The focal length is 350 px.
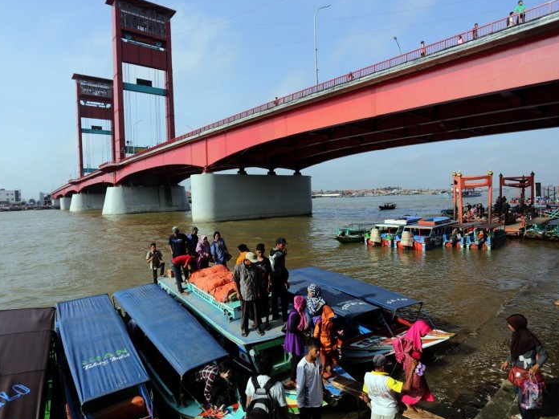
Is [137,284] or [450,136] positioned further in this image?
[450,136]

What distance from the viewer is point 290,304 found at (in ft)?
25.7

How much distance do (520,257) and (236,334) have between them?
673 inches

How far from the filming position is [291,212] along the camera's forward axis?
45421 mm

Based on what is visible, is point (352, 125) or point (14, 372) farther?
point (352, 125)

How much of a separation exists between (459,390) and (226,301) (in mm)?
4310

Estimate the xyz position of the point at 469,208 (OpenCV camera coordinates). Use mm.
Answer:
(17238, -98, 33218)

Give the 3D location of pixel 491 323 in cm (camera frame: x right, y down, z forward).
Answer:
(514, 279, 888)

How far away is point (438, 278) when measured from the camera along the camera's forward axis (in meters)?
13.7

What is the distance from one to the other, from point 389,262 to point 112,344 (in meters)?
13.7

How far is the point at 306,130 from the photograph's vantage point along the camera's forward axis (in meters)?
27.0

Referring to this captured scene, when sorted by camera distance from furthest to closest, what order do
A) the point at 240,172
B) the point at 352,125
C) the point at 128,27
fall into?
the point at 128,27, the point at 240,172, the point at 352,125

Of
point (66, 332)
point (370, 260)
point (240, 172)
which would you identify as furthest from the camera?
point (240, 172)

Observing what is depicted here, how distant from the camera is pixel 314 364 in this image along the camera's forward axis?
172 inches

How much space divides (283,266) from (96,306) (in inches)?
159

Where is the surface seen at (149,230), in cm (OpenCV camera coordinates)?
(-1190, 195, 3183)

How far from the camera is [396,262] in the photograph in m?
17.0

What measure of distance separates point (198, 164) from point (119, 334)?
3328 centimetres

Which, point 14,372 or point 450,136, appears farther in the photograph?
point 450,136

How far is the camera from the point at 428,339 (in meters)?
7.08

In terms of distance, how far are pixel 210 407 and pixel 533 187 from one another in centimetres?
3818

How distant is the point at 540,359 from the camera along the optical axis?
14.1 ft

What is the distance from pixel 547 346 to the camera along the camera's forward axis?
293 inches
